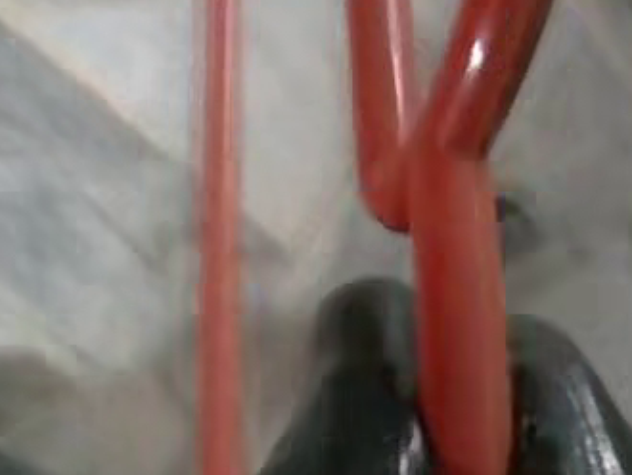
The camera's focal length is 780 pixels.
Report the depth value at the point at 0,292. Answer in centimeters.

69.3 centimeters

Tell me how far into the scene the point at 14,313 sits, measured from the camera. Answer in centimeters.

69.3 centimeters

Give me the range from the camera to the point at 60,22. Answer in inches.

26.7 inches

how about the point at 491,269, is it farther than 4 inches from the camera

no

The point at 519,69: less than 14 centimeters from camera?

yes

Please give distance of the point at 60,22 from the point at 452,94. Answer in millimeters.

674 millimeters

